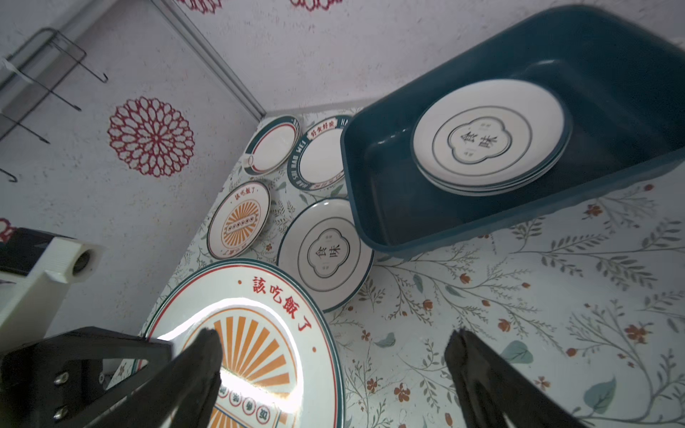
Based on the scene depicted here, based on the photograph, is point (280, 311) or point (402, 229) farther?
point (402, 229)

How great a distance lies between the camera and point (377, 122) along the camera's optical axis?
414 millimetres

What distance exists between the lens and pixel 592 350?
0.216m

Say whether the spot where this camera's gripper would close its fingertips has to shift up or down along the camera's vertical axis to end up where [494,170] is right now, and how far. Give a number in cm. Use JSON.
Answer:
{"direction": "up", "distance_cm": 9.4}

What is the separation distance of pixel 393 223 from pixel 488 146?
0.156 meters

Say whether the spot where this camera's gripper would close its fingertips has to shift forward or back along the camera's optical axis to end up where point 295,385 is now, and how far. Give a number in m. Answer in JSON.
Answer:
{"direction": "forward", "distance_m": 0.080}

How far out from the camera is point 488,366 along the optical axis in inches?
2.95

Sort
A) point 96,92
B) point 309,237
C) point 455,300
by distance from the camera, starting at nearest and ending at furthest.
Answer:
point 455,300 < point 309,237 < point 96,92

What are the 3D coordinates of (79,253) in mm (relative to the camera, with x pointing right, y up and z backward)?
(-213, -35, -195)

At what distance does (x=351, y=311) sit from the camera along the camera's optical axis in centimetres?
33.3

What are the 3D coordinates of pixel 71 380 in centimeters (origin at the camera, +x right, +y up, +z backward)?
(-19.6, -11.7, -17.4)

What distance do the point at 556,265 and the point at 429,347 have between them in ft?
0.523

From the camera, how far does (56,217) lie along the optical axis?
458 millimetres

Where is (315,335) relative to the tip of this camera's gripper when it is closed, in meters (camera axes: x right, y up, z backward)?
(-0.016, -0.034, -0.077)

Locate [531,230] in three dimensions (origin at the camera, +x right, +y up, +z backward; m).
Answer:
(0.224, -0.024, -0.280)

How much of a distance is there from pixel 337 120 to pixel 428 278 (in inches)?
14.15

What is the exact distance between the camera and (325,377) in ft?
0.535

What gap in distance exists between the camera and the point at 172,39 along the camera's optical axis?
57.0 cm

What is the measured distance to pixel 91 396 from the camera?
0.186 m

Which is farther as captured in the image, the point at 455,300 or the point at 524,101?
the point at 524,101

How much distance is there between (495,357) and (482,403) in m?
0.018

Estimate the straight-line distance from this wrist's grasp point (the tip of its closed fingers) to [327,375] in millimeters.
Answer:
89

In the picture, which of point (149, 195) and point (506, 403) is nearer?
point (506, 403)

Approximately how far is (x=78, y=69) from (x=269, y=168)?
0.383 m

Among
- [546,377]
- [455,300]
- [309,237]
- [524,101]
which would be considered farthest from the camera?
[309,237]

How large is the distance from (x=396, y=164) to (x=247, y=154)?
0.418 meters

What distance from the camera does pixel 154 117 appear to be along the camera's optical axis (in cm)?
56.3
